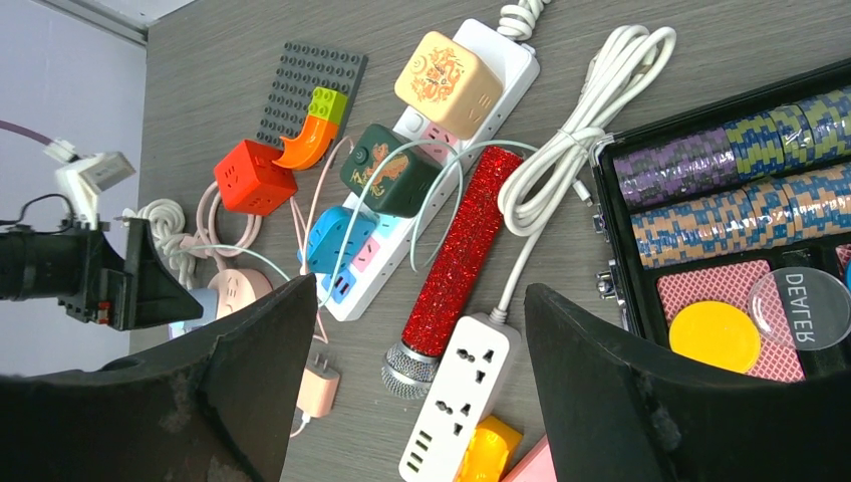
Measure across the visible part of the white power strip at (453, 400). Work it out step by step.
Actual span ≈ 5.3 cm
Edge pixels: (429, 390), (487, 415)
Apparent span = √((487 - 429)² + (415 - 390)²) = 63 px
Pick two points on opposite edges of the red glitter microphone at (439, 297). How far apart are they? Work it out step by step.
Actual span ≈ 22.3 cm
Edge pixels: (397, 394), (504, 151)
Apparent span = √((504 - 397)² + (394 - 151)²) = 266 px
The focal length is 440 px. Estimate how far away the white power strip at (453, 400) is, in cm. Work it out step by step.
Distance from the camera = focal length · actual span / apparent span = 440 · 5.3 / 63 = 37.0 cm
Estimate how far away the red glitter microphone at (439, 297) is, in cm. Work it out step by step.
Distance from the camera = focal length · actual span / apparent span = 440 · 22.3 / 266 = 36.9 cm
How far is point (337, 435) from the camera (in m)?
0.457
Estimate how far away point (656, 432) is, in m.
0.065
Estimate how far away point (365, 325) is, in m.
0.449
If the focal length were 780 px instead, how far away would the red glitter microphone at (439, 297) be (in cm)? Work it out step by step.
Distance from the camera = focal length · actual span / apparent span = 780 · 22.3 / 266 = 65.4 cm
